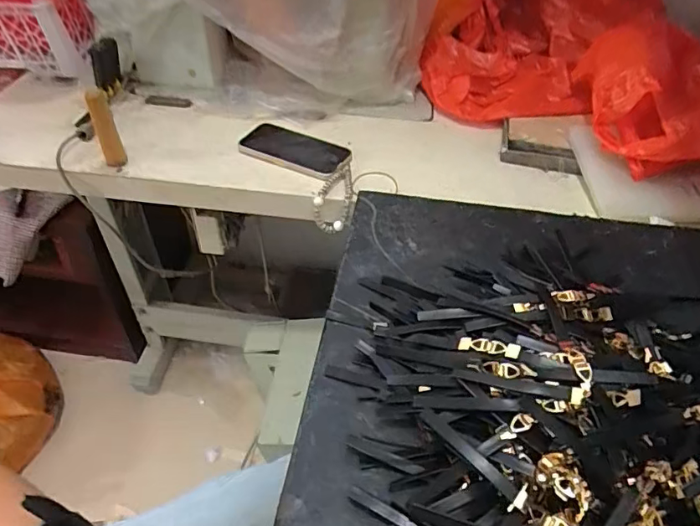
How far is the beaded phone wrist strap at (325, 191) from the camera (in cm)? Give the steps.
Edges: (348, 159), (324, 231)
True size ≈ 10.3 cm
Size in pixels = √((348 − 324)² + (231 − 159)²) = 76 px
Focal length ≈ 510 px
Depth = focal length × true size ÷ size in pixels = 510 × 10.3 ÷ 76 = 69.1 cm
